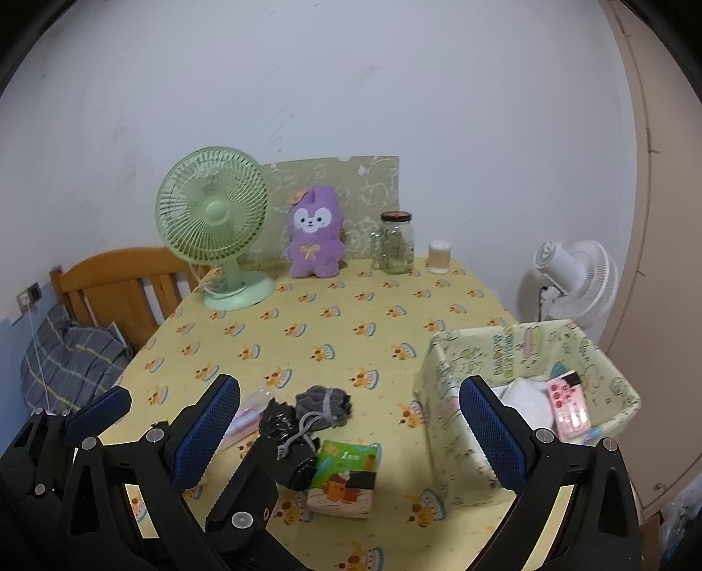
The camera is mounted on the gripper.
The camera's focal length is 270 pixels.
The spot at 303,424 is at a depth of 252 mm.
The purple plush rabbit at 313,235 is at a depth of 599 mm.
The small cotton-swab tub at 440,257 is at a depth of 611 mm.
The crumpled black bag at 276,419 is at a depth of 250 mm.
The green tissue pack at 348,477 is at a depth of 197 mm.
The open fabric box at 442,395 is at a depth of 200 mm.
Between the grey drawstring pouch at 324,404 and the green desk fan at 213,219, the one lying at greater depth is the green desk fan.
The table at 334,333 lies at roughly 434 mm from the camera.
